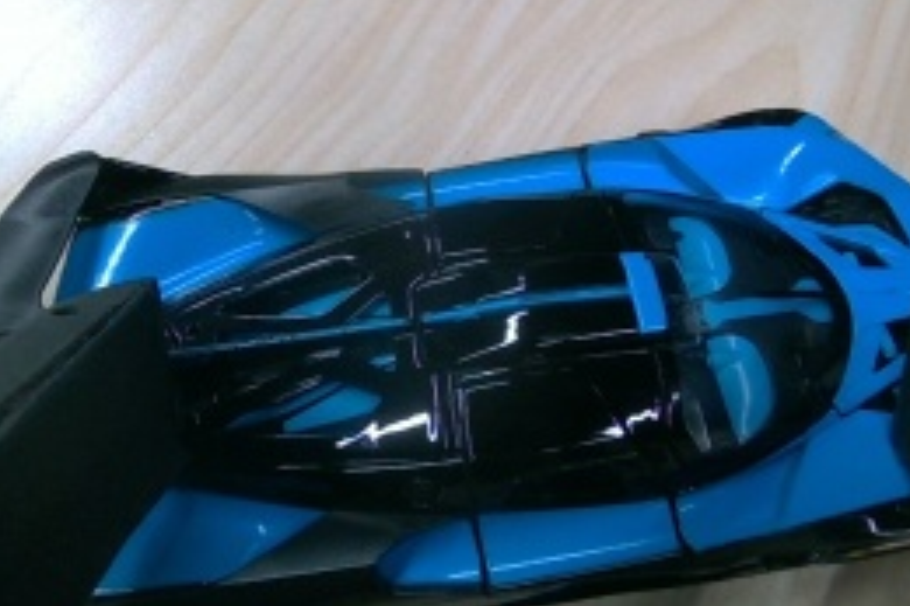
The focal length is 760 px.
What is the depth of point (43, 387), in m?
0.064
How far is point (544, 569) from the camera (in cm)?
9.3
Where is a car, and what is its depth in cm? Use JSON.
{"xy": [537, 362], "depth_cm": 9.5}
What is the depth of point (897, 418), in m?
0.098
